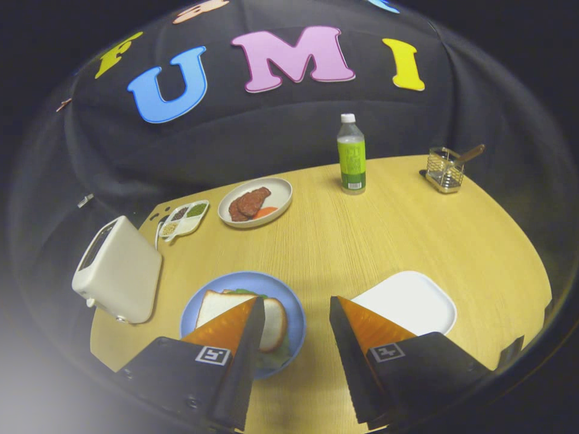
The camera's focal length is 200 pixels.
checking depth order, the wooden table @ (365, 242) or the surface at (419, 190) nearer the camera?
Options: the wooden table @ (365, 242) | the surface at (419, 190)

the wooden table @ (365, 242)

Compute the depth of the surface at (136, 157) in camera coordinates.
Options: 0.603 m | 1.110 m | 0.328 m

0.603 m

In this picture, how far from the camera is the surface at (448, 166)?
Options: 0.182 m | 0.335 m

0.335 m

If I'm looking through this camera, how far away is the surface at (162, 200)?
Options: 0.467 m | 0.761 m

0.761 m

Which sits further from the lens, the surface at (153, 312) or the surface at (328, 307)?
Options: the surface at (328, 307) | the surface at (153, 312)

the surface at (153, 312)

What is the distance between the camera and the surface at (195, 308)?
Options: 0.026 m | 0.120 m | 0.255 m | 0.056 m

0.255 m

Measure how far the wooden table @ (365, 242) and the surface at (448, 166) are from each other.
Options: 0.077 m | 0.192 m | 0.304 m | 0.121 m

0.304 m

